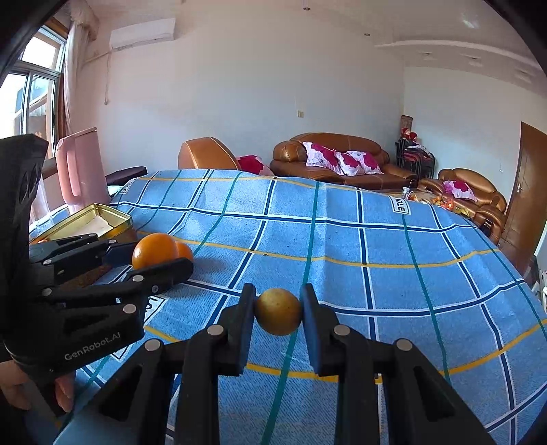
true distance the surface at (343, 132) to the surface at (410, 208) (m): 3.15
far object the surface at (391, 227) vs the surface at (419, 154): surface at (419, 154)
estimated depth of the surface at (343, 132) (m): 2.91
